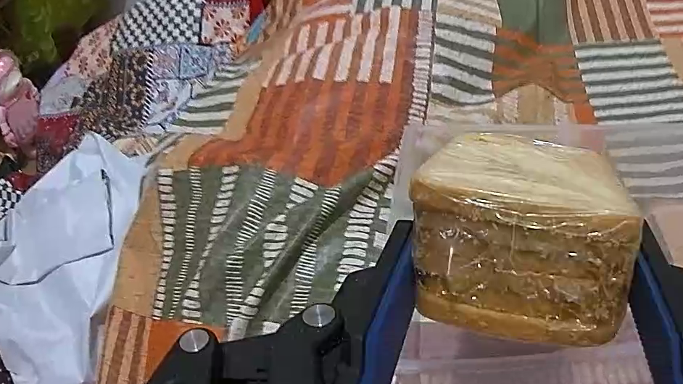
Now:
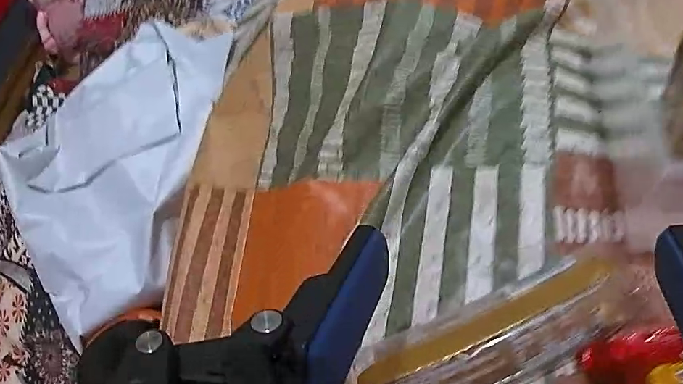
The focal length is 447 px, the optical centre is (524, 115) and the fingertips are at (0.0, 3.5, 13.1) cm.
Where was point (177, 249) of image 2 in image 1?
[100, 357]
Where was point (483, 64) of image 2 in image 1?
[307, 230]
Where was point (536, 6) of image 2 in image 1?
[376, 161]
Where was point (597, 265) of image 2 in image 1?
out of view
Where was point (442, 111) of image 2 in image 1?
[269, 274]
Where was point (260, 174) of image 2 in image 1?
[154, 305]
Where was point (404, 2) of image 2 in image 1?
[253, 167]
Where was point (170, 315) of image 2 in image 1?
out of view
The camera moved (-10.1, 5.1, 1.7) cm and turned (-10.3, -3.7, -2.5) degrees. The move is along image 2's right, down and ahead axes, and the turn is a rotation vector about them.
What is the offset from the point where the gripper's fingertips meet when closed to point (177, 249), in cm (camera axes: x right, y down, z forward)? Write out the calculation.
In image 1: (100, 357)
Lens distortion: too large to triangulate
Depth by eye ~ 23.1 cm
Right of the camera ~ -24.3 cm
Down from the camera ~ 9.4 cm
Offset = (right, down, depth) - fingertips = (-24.3, 9.4, 23.1) - (0.0, 3.5, 13.1) = (-24.3, 5.9, 10.0) cm
Would closing now pinch that exact spot? no
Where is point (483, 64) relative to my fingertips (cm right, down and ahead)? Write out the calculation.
In image 1: (307, 230)
Lens distortion: too large to triangulate
Depth by eye ~ 25.7 cm
Right of the camera = (x - centre x) * depth / focal length = (483 - 524) * 25.7 / 447 = -2.4 cm
Down from the camera = (y - centre y) * depth / focal length = (64 - 115) * 25.7 / 447 = -2.9 cm
Offset = (right, down, depth) - fingertips = (-2.4, -2.9, 25.7) - (0.0, 3.5, 13.1) = (-2.4, -6.4, 12.6) cm
Would closing now pinch that exact spot? no
